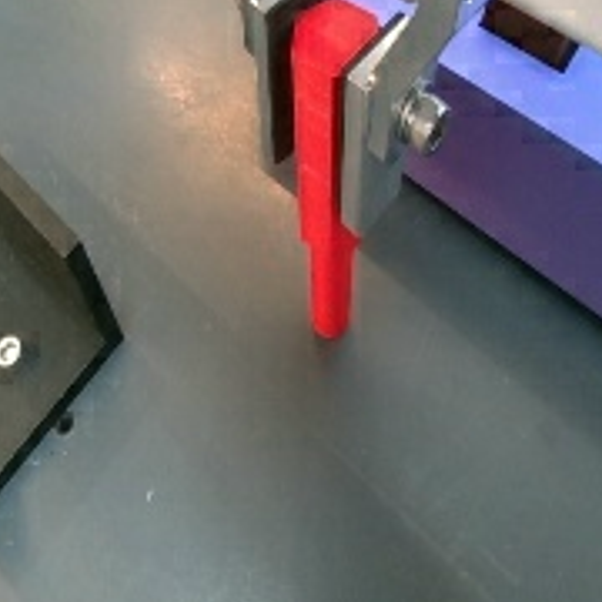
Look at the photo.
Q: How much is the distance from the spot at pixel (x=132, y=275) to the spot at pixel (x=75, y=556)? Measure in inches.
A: 3.2 in
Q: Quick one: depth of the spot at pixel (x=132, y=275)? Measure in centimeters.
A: 21.4 cm
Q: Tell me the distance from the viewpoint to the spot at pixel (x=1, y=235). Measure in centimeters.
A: 21.4 cm
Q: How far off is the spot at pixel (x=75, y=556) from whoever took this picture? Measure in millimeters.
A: 171 mm
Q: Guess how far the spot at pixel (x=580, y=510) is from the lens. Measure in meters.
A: 0.175 m
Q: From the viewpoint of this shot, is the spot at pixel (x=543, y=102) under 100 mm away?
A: no
